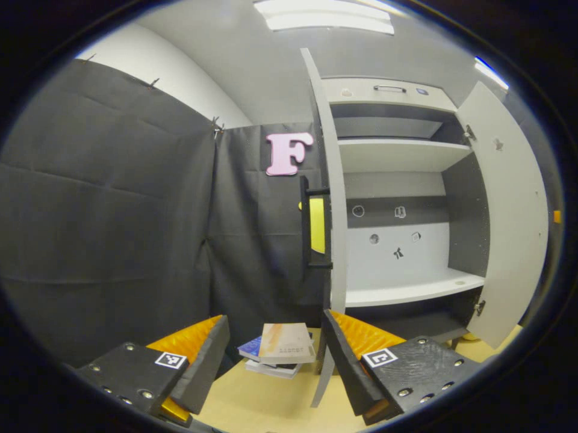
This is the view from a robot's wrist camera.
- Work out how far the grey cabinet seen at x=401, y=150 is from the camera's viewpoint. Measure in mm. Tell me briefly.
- Depth: 482mm.
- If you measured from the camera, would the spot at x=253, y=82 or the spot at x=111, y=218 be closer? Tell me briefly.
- The spot at x=111, y=218 is closer.
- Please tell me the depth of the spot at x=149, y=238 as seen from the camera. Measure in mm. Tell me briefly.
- Its depth is about 643mm.
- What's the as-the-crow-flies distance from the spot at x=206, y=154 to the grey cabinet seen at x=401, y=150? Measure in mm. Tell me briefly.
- The distance is about 1063mm.
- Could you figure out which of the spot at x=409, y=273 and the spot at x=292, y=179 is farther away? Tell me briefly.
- The spot at x=292, y=179.
